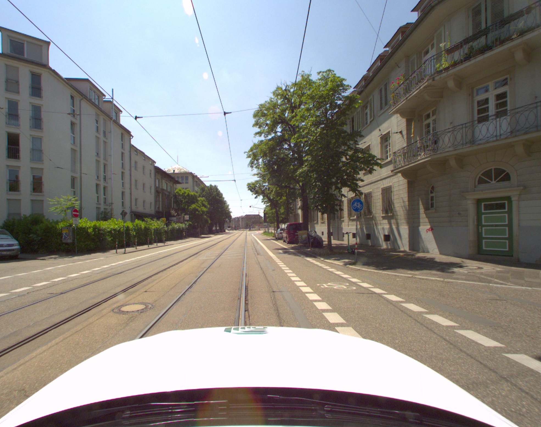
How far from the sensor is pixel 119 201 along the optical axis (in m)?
33.7

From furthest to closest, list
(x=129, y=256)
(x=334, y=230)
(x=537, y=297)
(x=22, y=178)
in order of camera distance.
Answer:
(x=334, y=230)
(x=22, y=178)
(x=129, y=256)
(x=537, y=297)

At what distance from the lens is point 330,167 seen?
623 inches

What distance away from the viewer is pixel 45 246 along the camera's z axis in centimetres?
1713

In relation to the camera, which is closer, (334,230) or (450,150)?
(450,150)

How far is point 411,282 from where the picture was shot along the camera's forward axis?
8.12m

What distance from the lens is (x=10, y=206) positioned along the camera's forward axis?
1936 cm

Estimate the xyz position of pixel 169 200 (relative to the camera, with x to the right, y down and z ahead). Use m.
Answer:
(-22.21, -2.65, 55.98)

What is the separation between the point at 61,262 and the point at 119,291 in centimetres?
969

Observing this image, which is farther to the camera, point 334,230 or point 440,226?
point 334,230

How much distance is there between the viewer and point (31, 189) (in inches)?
799

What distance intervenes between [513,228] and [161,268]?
533 inches

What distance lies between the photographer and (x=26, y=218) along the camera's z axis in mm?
18156

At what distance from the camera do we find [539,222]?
10.6 m

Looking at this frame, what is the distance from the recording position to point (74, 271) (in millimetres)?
9409

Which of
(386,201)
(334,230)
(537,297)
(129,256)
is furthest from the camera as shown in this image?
(334,230)

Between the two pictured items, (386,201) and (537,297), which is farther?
(386,201)

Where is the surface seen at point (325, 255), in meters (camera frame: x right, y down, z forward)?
(2.95, 2.34, 15.10)

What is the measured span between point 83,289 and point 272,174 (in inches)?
600

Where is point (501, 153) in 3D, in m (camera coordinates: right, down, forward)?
(8.85, -2.26, 11.54)

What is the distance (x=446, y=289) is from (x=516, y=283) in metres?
2.54

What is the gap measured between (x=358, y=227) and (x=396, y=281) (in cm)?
1419

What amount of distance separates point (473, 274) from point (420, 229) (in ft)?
19.2
